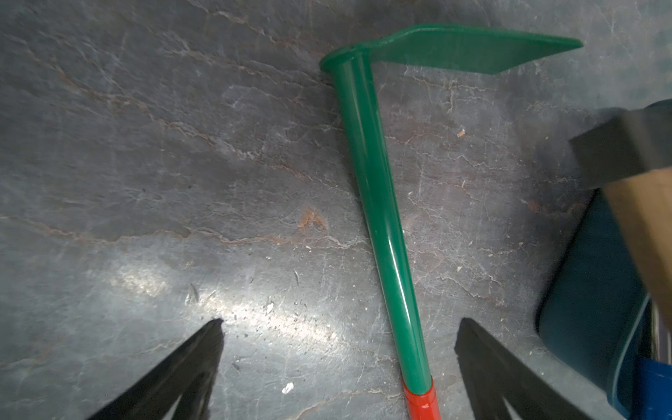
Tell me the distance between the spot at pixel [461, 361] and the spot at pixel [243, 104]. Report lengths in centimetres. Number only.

15.2

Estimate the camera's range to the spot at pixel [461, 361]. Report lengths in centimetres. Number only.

9.2

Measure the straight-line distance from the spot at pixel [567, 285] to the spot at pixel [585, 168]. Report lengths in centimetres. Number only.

20.1

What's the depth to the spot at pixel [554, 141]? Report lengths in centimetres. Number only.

24.5

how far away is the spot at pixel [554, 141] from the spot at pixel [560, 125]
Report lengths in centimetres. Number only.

1.8

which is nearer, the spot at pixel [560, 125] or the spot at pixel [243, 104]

spot at pixel [243, 104]

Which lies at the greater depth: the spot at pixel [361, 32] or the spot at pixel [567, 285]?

spot at pixel [567, 285]

